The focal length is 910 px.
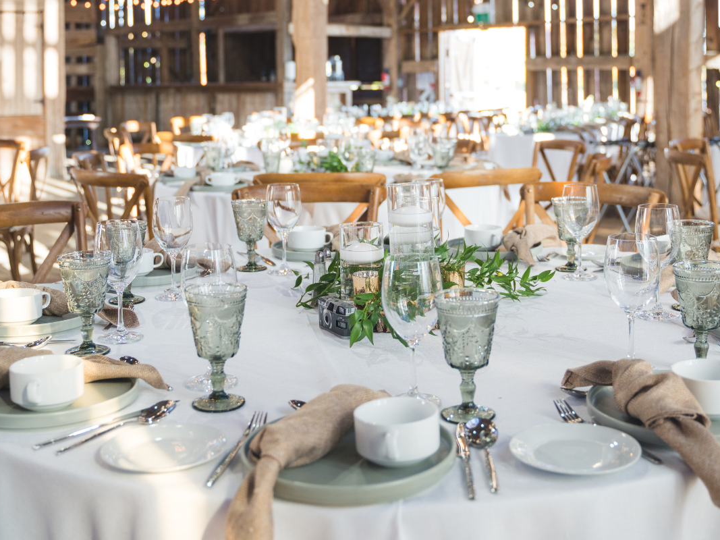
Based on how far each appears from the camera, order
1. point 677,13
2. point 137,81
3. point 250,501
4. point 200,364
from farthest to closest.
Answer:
1. point 137,81
2. point 677,13
3. point 200,364
4. point 250,501

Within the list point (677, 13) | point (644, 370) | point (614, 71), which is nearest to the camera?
point (644, 370)

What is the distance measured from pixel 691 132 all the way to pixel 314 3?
371cm

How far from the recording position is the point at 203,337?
4.15ft

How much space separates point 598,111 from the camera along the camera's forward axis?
10.2 metres

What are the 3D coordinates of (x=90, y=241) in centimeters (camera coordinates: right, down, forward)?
(-202, -21, 691)

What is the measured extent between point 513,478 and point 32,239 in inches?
195

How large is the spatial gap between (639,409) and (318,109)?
26.1 ft

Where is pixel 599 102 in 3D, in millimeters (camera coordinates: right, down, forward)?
(3588, -2511, 13544)

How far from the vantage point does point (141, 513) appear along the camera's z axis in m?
1.07

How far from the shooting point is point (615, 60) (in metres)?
13.0

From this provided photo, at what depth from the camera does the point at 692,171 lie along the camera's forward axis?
6044mm

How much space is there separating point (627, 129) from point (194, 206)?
6758mm

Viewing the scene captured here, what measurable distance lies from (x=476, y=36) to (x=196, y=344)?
14.5 metres

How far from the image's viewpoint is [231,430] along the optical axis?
4.03 ft

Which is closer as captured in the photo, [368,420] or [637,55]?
[368,420]

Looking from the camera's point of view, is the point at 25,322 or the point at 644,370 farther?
the point at 25,322

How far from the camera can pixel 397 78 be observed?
1423cm

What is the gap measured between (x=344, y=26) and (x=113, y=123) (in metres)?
4.85

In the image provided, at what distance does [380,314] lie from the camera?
1639 mm

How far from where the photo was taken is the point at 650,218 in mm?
2066

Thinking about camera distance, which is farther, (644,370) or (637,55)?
(637,55)

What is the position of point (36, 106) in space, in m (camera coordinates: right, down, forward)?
(-3.69, -1.87, 10.59)
